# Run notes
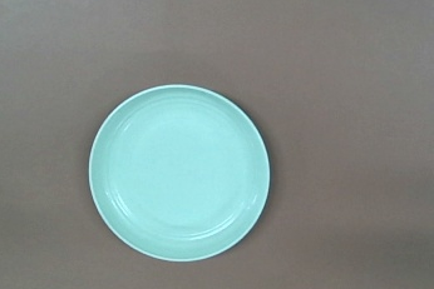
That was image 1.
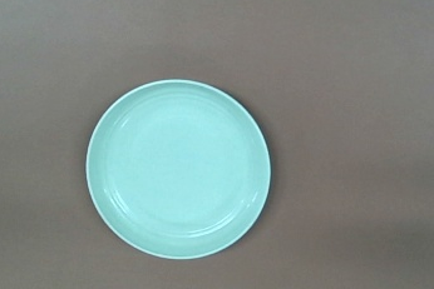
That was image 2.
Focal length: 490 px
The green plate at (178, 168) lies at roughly 53.9 centimetres from the camera.
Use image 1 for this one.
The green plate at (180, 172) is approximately 19.9 centimetres in width.
